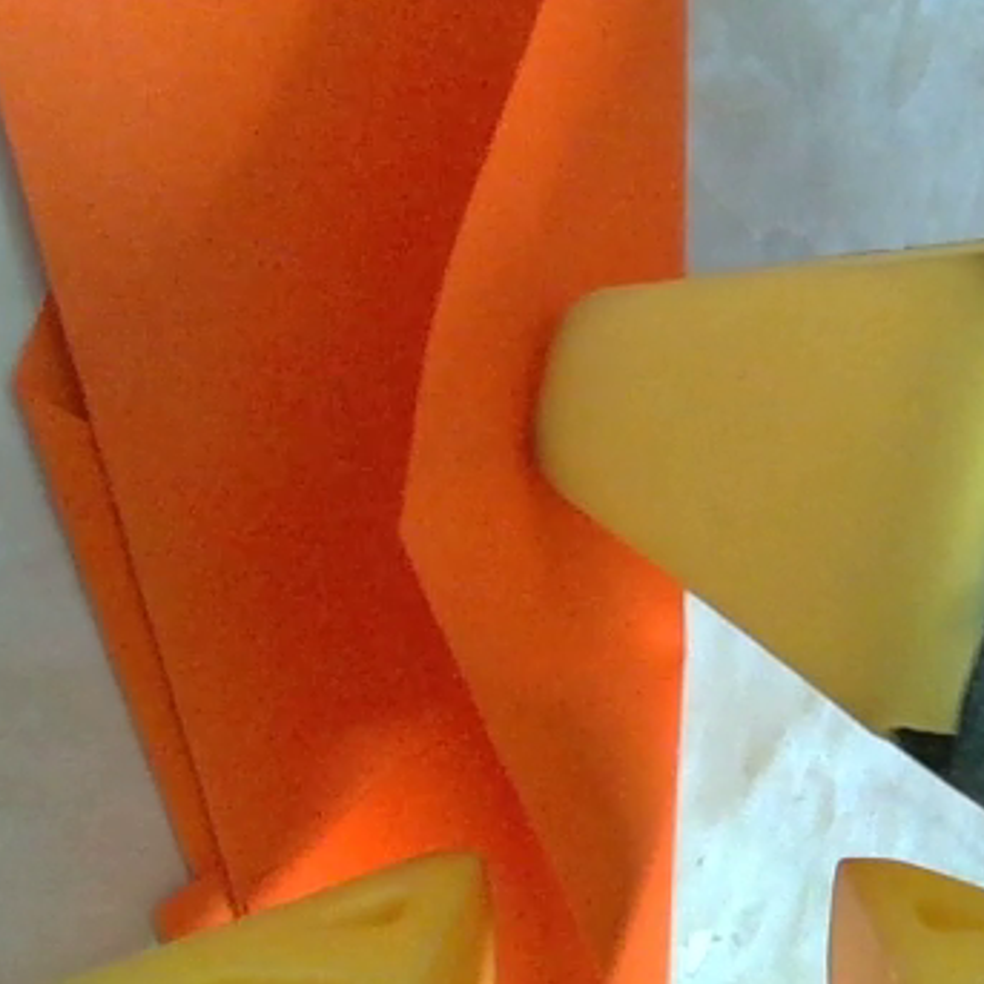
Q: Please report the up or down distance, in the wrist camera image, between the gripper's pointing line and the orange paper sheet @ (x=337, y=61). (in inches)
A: Up 2.5 in
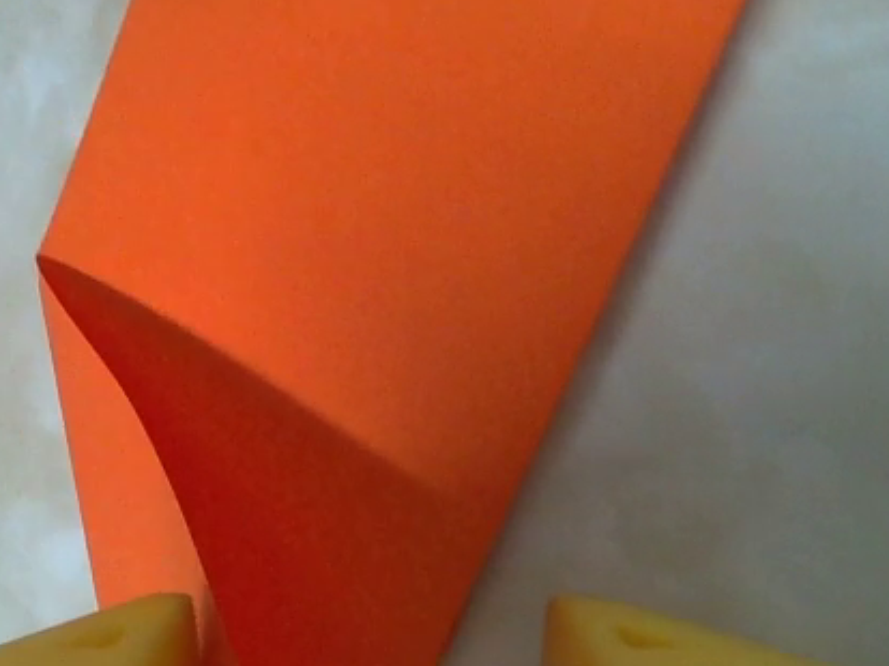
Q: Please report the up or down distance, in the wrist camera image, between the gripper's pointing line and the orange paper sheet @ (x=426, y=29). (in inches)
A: Up 2.3 in
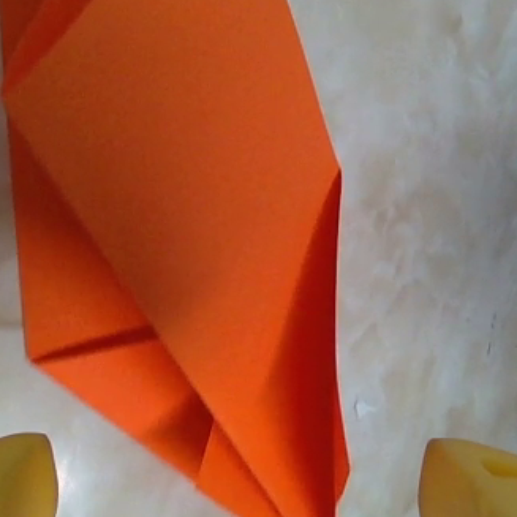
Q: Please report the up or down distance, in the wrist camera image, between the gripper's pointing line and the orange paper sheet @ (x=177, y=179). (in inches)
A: Up 1.0 in
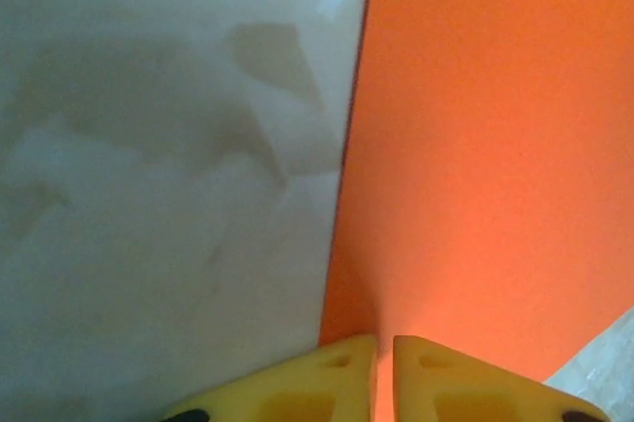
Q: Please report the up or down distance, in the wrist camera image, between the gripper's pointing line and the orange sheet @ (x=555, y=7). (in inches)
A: Up 2.3 in
